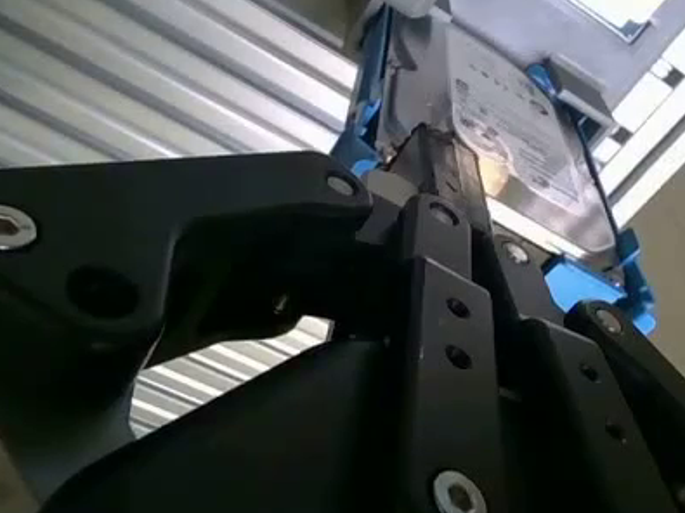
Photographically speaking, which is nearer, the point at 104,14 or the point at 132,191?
the point at 132,191

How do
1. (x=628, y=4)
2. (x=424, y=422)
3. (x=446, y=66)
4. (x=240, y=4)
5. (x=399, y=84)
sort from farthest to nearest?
1. (x=240, y=4)
2. (x=628, y=4)
3. (x=446, y=66)
4. (x=399, y=84)
5. (x=424, y=422)

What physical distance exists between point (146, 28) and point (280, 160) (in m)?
0.268

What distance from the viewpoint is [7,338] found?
7.2 centimetres

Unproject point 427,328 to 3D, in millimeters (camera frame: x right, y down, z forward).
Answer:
(11, 9, 88)

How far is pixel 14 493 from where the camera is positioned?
0.069 meters

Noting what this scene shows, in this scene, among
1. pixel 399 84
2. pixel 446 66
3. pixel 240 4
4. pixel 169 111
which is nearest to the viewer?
pixel 399 84

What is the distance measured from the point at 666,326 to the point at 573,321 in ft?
5.313

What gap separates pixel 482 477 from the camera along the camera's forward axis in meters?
0.071

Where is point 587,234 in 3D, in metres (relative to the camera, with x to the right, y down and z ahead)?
(0.084, -0.007, 0.230)

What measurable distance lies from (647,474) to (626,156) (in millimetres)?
321

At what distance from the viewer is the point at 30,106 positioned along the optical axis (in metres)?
0.378

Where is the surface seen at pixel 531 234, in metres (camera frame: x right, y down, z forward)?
(0.060, -0.007, 0.213)

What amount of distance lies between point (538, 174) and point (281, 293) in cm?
15.8

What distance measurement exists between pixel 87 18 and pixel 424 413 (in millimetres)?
331

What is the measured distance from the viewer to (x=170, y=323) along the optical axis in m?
0.098

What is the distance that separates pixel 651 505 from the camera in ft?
0.246

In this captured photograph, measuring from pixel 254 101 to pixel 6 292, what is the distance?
306mm

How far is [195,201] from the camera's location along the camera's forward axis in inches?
3.67

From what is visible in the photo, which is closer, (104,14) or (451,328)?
(451,328)

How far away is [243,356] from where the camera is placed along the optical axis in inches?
18.91

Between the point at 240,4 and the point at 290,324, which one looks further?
the point at 240,4

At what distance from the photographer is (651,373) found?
0.105 meters
